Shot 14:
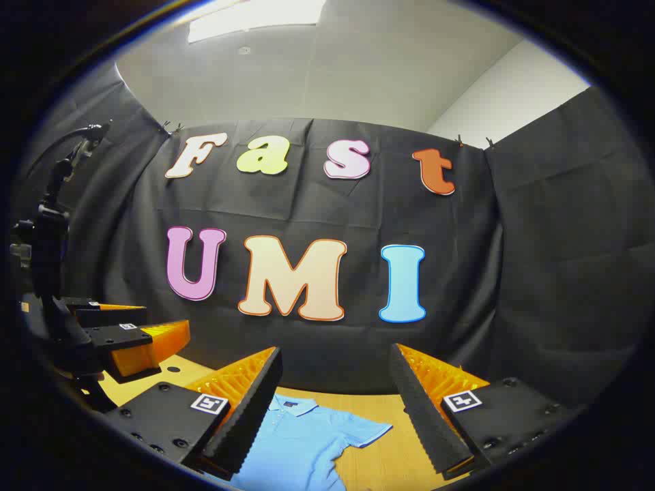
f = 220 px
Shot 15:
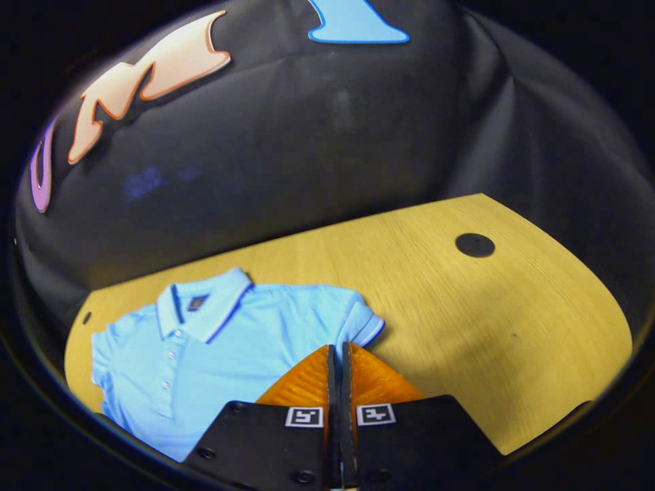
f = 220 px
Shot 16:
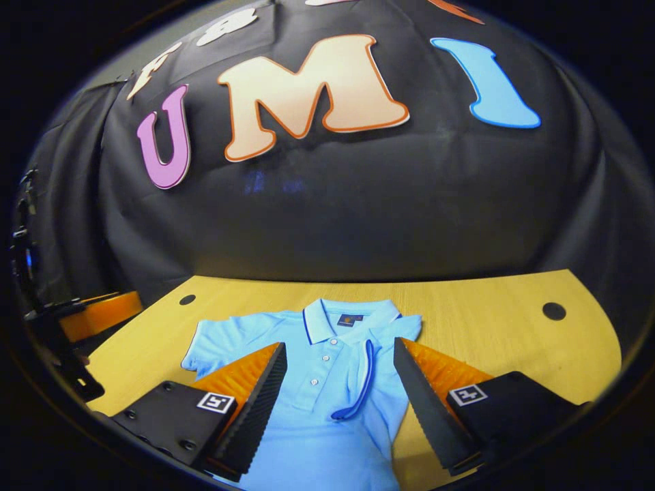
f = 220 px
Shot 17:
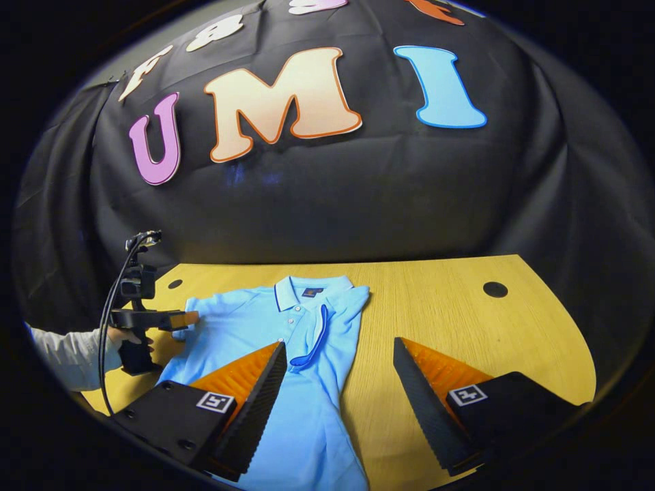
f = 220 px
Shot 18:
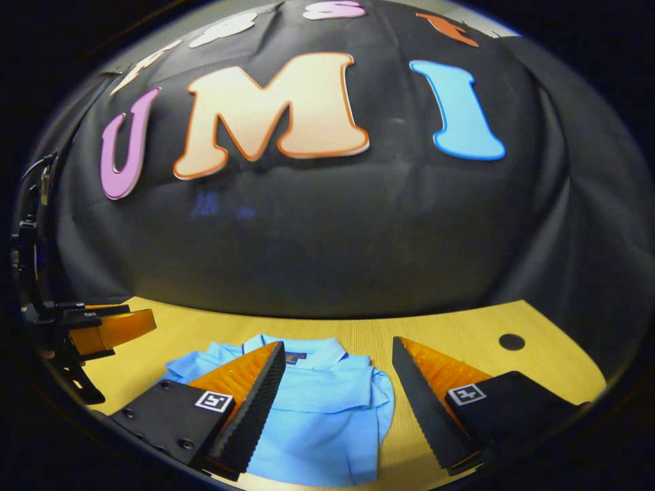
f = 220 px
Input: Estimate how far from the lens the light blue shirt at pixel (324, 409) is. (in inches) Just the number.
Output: 7.4
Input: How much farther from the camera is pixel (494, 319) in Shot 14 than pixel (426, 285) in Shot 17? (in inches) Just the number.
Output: 10.5
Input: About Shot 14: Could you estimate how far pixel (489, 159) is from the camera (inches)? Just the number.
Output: 38.4
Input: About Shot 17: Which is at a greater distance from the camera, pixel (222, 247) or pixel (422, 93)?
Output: pixel (222, 247)
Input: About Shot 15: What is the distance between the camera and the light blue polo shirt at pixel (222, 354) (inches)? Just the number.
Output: 7.0
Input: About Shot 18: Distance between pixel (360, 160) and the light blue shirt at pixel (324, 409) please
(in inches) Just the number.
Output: 15.7
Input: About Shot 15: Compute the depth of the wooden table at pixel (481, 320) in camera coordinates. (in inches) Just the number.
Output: 6.1
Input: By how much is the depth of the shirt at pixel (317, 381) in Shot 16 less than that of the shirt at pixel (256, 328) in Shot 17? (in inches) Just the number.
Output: 4.7
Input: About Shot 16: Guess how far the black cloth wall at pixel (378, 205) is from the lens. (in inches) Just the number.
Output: 14.5
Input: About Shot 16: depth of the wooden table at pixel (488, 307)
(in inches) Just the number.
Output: 11.3
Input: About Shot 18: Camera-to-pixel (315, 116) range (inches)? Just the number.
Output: 11.8
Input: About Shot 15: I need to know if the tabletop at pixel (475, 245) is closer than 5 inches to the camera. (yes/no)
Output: no
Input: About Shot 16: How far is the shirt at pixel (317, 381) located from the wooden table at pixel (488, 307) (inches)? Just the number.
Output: 12.1
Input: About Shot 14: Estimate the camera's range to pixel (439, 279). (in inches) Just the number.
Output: 28.1
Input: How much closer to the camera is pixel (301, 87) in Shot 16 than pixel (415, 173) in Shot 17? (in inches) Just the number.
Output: 4.5
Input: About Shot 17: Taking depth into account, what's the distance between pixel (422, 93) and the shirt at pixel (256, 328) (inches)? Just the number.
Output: 24.7
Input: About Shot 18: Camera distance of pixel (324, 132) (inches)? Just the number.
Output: 12.1
